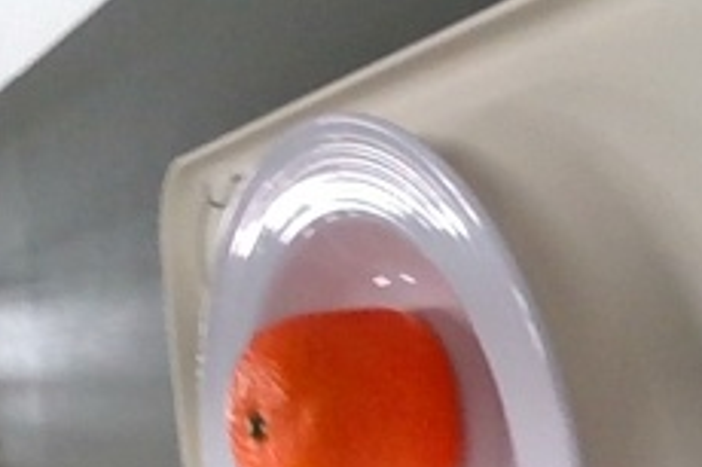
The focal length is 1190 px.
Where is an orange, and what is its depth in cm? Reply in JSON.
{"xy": [346, 416], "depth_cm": 32.5}
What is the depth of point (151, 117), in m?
0.573
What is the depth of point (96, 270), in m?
0.655
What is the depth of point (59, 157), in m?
0.705
